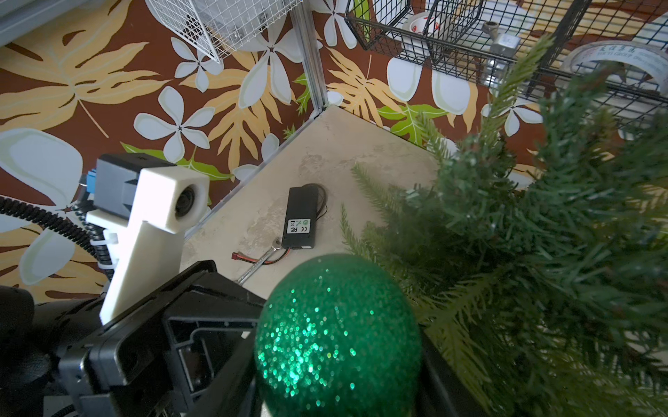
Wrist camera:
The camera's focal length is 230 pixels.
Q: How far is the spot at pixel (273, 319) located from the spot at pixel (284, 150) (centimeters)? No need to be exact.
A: 63cm
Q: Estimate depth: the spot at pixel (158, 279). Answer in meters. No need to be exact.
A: 0.15m
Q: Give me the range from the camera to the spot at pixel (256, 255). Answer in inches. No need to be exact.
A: 20in
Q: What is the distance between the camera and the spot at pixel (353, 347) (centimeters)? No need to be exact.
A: 6cm
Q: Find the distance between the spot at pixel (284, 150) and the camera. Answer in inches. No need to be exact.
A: 26in
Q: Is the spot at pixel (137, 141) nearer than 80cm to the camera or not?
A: yes
